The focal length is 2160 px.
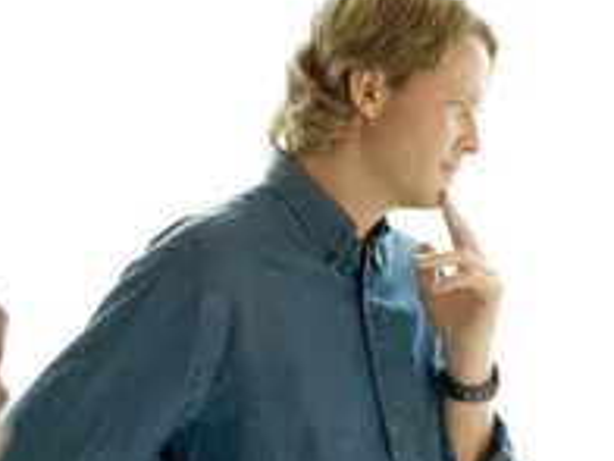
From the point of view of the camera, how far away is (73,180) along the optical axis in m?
4.57

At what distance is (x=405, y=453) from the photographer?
224 cm

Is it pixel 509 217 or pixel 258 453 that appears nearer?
pixel 258 453

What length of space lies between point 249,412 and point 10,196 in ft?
8.12

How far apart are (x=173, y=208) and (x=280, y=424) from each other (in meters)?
2.40

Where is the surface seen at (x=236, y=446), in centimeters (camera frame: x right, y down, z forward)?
(-7, 22, 219)

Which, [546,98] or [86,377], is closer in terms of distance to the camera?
[86,377]

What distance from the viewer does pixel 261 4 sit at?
4.46 meters

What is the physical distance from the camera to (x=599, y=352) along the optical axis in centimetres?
451

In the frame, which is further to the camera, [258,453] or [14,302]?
[14,302]

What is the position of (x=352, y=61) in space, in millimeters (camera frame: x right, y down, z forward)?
(48, -177, 2290)

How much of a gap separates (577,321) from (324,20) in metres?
2.27

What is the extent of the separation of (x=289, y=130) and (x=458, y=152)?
0.61ft

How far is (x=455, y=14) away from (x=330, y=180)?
0.74 ft

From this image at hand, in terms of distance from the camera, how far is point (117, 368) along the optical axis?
2141 millimetres

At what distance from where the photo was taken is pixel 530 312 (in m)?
4.51

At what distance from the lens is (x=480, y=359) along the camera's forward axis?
2251mm

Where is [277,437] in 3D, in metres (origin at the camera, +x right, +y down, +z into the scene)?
(-0.03, 0.21, 2.18)

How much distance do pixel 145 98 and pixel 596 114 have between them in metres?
0.93

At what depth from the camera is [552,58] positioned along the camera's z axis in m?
4.41

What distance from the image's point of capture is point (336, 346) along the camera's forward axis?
2.23m
